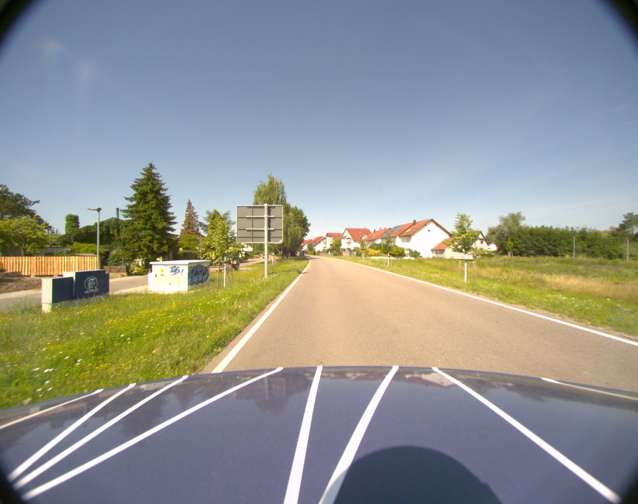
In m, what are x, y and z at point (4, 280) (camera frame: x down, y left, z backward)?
(1.93, 23.69, -16.80)

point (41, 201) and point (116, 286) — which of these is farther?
point (41, 201)

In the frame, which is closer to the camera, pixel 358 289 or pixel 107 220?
pixel 358 289

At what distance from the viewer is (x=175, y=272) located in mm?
14151

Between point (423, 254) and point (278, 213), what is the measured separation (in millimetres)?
53735

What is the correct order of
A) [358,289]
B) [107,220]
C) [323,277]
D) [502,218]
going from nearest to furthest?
1. [358,289]
2. [323,277]
3. [107,220]
4. [502,218]

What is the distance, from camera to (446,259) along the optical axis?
46.0m

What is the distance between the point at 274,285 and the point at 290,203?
123 ft

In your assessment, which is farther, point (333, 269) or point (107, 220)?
point (107, 220)

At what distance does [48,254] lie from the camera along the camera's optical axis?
25083 mm

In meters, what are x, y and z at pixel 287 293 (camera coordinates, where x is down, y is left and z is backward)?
(1.64, 1.38, -9.48)

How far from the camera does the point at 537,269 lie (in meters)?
34.2

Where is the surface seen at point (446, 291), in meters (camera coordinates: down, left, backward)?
(1.47, -5.04, -8.95)

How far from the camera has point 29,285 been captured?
16.2 metres

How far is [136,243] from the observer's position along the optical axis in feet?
87.3

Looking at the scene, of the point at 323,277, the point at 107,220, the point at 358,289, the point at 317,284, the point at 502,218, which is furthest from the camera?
the point at 502,218

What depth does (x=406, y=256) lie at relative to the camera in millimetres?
54472

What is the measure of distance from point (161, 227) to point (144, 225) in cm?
195

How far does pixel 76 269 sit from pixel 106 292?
57.6ft

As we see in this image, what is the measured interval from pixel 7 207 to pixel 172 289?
46982 mm

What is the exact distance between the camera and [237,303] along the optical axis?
7.44m

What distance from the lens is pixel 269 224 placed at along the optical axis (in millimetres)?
14496

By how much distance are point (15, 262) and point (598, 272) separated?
67.9 meters
